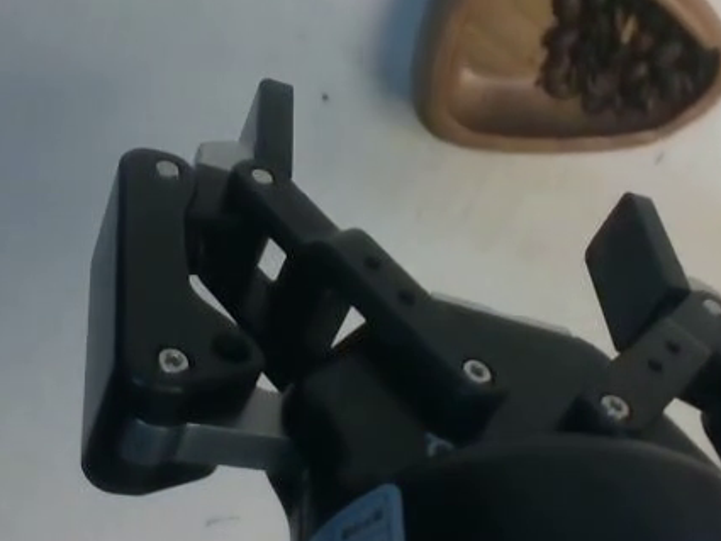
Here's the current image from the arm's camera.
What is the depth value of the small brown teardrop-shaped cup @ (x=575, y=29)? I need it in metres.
0.319 meters.
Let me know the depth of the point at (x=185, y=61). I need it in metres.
0.327 meters.
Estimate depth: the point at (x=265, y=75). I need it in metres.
0.331 meters.
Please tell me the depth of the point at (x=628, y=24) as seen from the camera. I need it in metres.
0.314 meters.
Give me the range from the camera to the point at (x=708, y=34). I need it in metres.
0.309 meters.
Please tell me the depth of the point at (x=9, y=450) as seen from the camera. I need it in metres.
0.432 meters.
